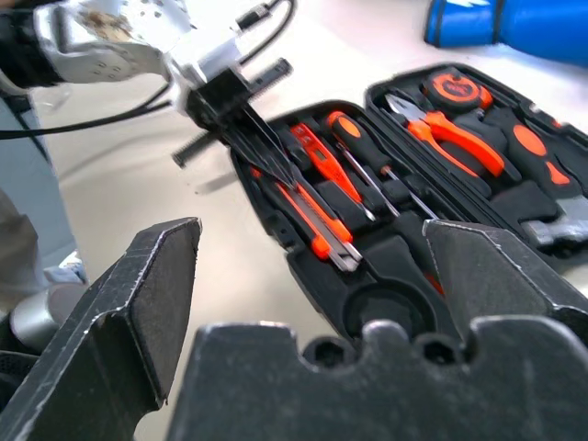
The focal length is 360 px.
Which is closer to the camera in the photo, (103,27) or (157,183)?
(103,27)

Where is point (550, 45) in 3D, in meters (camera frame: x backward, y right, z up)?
(-0.384, 0.277, 0.184)

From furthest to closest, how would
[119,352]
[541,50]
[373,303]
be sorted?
1. [541,50]
2. [373,303]
3. [119,352]

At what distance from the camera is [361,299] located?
23.9 cm

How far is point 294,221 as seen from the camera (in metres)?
0.273

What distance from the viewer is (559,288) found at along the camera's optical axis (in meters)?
0.060

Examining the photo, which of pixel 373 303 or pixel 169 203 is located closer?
pixel 373 303

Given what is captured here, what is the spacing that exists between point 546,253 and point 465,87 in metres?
0.190

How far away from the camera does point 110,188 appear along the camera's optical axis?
1.078 feet

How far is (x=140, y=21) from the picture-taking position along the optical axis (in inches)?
10.59

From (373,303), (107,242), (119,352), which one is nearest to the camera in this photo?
(119,352)

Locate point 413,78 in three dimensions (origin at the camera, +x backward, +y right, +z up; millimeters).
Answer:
(-387, 132, 150)

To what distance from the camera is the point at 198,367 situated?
0.047 meters

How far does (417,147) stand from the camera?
1.010 feet

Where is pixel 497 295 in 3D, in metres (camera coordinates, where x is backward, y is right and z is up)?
(-0.070, 0.040, -0.015)

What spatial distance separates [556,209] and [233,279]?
9.60 inches

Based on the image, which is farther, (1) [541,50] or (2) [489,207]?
(1) [541,50]

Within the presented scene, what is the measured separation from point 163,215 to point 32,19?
171mm

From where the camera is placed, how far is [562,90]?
0.384 metres

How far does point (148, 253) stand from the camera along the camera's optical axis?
70mm

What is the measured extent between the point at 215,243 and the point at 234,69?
0.131 meters

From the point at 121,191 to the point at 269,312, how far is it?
0.181 metres
